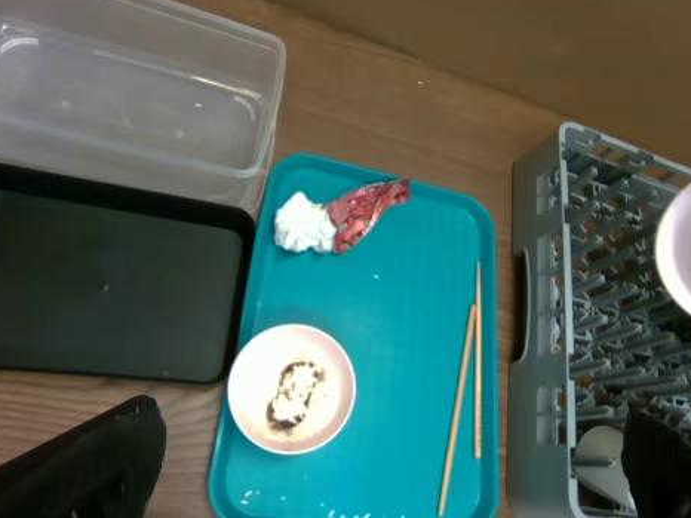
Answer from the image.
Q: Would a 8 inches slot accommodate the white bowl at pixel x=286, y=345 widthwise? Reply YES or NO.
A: YES.
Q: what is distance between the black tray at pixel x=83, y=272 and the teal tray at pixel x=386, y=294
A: 12.4 inches.
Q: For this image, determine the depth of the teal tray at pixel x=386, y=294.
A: 22.7 inches.
